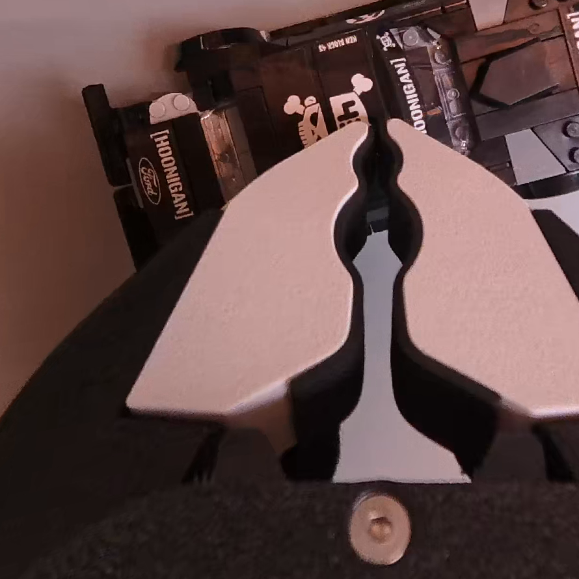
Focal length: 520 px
> distance camera the spot at <509, 504>
approximately 55 mm
> From the camera, how far is the spot at <242, 371>?
approximately 75 mm
> Camera-to-spot at <409, 459> range?
approximately 211 mm
> Tell me if the spot at <276, 253> is beyond 40 mm from the camera. (yes/no)
yes
> Along the viewing direction, how far away is the spot at <183, 340>?
approximately 80 mm
> Are the camera and the spot at <475, 348> separated by more than 100 mm? (yes/no)
no
> If I'm looking through this camera, how far away is the spot at <101, 134>?
approximately 168 mm
